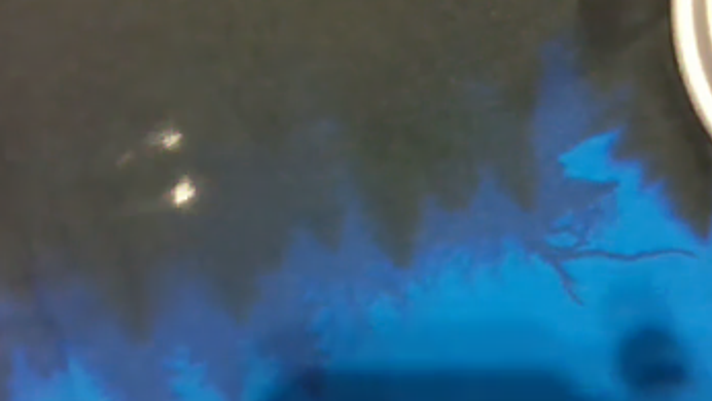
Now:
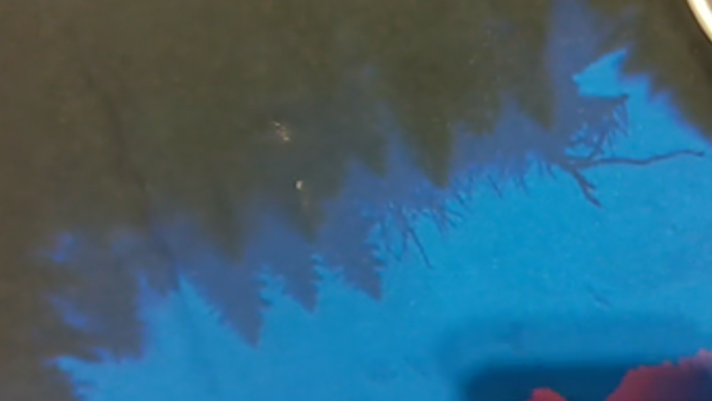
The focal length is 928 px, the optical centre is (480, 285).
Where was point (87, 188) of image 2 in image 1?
out of view
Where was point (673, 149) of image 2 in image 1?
[662, 246]
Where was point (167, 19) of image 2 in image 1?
[86, 41]
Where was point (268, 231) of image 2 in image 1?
[189, 307]
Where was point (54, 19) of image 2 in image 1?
out of view
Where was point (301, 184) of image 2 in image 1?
[234, 255]
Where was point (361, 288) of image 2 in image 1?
[297, 384]
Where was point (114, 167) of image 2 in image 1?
out of view
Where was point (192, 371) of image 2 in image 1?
out of view
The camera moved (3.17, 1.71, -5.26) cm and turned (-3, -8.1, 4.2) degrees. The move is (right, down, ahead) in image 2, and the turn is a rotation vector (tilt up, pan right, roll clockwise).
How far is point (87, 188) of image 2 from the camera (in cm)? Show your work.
In image 1: out of view, so can't triangulate
Depth by eye ≈ 33.9 cm
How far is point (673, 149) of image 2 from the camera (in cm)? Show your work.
In image 1: (662, 246)
Lens distortion: small
Corrected for the turn = (662, 246) rotated by (3, 8.1, -4.2) degrees = (799, 176)
Parallax in x = 799 − 673 = 126 px
Pixels from centre = 799 − 480 = 319 px
Depth = (focal length × move right − pixels from centre × move ahead) ÷ parallax = (928 × 3.17 − 319 × (-5.26)) ÷ 126 = (2941.76 − (-1677.94)) ÷ 126 = 4619.7 ÷ 126 = 36.7 cm
